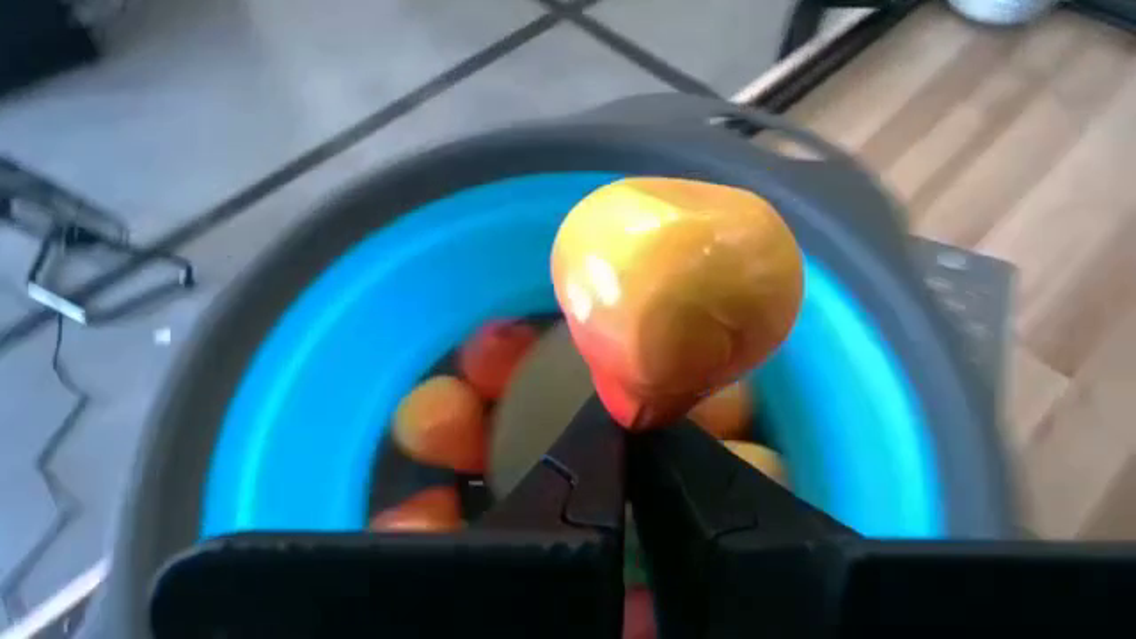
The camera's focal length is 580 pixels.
[request] How wide is the yellow-orange toy fruit, so I know how far to open the claw (mm)? Digits only.
[reply] 34
[request] How far from the camera would you say the teal plastic bowl is (mm)? Digits only.
[reply] 167
[request] Looking at this photo, what's the depth of the yellow-orange toy fruit (mm)? Digits only.
[reply] 75
